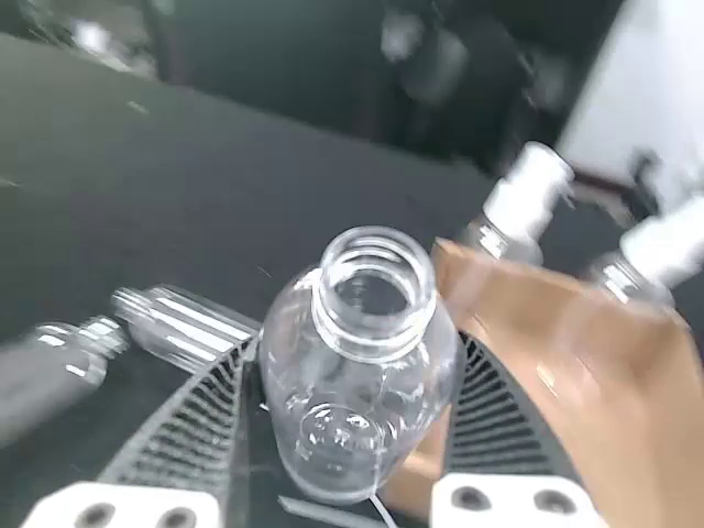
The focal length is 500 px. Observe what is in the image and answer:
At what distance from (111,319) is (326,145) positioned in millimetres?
238

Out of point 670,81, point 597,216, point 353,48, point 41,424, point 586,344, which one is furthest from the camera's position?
point 670,81

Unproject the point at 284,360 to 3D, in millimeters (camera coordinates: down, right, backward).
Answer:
(23, -14, -110)

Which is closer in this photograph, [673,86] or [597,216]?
[597,216]

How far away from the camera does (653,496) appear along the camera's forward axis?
26.7 centimetres

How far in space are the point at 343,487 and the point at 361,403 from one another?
0.102ft

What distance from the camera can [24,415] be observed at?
0.860 feet

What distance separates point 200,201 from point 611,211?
1.144 ft

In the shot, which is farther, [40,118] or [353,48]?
[353,48]

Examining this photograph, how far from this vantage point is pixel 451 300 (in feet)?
1.088

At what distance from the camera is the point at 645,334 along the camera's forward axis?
324mm

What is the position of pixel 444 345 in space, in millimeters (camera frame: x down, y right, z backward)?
(19, 21, -108)

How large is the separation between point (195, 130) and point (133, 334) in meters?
0.216

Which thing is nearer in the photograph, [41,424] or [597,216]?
[41,424]

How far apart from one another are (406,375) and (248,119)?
40.7cm

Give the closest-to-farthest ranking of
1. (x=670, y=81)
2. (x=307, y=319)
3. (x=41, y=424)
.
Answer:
(x=307, y=319)
(x=41, y=424)
(x=670, y=81)

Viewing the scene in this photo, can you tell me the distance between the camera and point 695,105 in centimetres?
155.6

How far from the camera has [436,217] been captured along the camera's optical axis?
0.406 m

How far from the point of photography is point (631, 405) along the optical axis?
1.000 ft

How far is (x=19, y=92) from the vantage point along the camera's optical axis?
45.9cm

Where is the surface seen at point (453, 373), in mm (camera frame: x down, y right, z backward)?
(26, 24, -110)

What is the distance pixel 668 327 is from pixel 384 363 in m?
0.282

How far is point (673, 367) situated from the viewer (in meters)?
0.292
